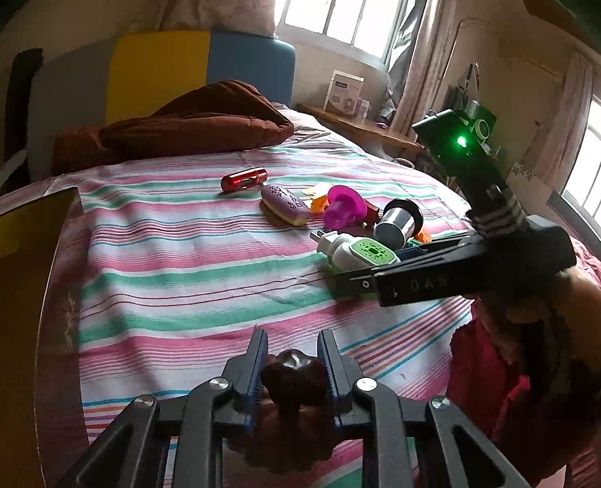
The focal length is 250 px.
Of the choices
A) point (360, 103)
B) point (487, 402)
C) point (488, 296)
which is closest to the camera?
point (488, 296)

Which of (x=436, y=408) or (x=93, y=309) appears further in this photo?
(x=93, y=309)

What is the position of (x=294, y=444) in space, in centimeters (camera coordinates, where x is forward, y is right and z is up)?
(7.7, -0.2, -8.0)

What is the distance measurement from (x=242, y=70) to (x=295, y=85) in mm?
475

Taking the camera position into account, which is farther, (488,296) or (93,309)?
(93,309)

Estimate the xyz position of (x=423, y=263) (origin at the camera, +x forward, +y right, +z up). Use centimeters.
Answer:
(12.6, 6.7, -1.0)

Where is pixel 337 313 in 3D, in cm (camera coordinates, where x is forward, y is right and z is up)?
(20.0, 3.1, -5.7)

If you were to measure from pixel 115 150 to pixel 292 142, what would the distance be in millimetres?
437

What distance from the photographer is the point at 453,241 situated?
6.87 inches

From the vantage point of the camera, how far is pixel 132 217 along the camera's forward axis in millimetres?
228

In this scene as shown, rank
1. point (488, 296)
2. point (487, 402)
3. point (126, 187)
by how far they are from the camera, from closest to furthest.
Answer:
point (488, 296) < point (487, 402) < point (126, 187)

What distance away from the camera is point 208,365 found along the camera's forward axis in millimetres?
134

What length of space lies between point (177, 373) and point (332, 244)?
16.4 cm

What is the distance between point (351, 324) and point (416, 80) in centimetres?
173.1

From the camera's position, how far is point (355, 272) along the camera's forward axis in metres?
0.191

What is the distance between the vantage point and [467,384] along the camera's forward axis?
148 mm

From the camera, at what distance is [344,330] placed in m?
0.187

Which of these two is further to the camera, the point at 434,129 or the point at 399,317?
the point at 399,317

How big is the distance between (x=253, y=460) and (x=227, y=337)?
0.302 ft

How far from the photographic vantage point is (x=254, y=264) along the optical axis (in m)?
0.223

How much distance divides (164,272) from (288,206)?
15.4 cm

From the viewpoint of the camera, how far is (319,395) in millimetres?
87

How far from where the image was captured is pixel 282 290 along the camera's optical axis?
0.676 ft
